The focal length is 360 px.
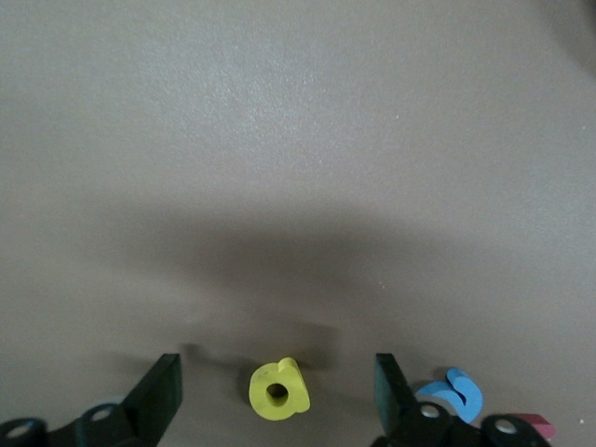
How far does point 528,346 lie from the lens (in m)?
0.17

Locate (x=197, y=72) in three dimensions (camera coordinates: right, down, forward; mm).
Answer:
(-42, -63, 145)

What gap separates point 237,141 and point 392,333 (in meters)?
0.11

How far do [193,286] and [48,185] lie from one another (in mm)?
73

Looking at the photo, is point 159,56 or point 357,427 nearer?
point 159,56

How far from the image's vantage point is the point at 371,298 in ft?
0.54

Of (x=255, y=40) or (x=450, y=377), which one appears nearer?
(x=255, y=40)

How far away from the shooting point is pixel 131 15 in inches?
5.55

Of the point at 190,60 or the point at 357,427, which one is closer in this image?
the point at 190,60

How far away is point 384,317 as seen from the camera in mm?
166

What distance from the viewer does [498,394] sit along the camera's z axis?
0.17 m

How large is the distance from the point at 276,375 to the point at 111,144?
12.1 centimetres

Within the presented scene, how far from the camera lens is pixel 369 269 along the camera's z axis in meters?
0.16

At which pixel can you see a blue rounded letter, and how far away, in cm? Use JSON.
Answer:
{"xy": [452, 396], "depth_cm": 16.6}

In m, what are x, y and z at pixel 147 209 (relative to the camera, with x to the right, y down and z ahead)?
(-0.065, -0.007, 0.153)

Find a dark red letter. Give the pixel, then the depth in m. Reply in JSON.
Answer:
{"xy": [547, 429], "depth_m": 0.175}

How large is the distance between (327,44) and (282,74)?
0.02m

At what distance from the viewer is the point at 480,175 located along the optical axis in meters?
0.16

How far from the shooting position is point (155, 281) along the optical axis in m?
0.16
